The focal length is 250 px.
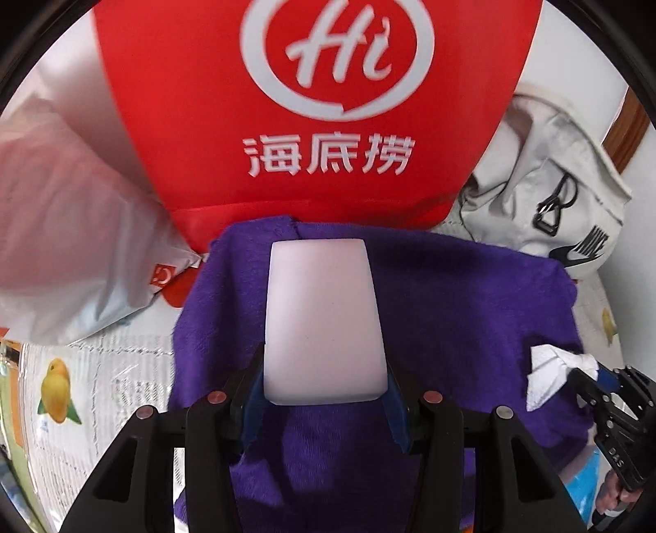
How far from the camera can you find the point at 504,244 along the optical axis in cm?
19.4

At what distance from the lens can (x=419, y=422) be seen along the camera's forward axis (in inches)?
2.68

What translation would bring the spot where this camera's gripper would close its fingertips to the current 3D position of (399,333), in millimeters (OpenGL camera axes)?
(55, 0, -43)

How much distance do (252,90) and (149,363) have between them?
0.186 meters

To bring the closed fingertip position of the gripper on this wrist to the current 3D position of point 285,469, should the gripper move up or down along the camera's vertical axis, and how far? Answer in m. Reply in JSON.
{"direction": "down", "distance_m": 0.078}

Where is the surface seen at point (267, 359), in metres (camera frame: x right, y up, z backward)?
(-0.022, -0.030, -0.096)

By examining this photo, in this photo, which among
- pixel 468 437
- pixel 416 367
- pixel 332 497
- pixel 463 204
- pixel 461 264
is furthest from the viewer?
pixel 463 204

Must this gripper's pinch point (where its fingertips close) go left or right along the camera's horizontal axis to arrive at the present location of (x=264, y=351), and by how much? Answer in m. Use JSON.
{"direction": "left", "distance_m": 0.024}

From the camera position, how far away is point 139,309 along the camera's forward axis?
0.539ft

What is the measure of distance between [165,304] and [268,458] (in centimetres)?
13.5

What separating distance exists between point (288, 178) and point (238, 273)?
66 mm

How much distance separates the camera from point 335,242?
128mm

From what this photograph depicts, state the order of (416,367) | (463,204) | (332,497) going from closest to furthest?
(332,497) < (416,367) < (463,204)

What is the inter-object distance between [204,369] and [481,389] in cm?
19.6

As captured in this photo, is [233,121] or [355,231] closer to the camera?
[233,121]

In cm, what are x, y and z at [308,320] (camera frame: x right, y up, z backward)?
(-0.7, -1.5, -10.5)

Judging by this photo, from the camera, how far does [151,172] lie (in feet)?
0.372

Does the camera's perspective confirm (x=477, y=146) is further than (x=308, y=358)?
Yes

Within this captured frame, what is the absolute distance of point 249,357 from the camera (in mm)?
148

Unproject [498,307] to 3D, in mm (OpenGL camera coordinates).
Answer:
(158, -20, -189)

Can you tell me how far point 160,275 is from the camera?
0.171m

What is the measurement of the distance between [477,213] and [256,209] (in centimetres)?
20.8

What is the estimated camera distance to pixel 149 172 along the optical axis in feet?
0.373

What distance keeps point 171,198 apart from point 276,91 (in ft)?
0.321

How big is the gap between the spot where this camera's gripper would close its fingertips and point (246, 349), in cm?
5.1

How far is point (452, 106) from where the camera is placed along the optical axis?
9.9cm

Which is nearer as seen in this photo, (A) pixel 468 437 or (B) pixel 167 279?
(A) pixel 468 437
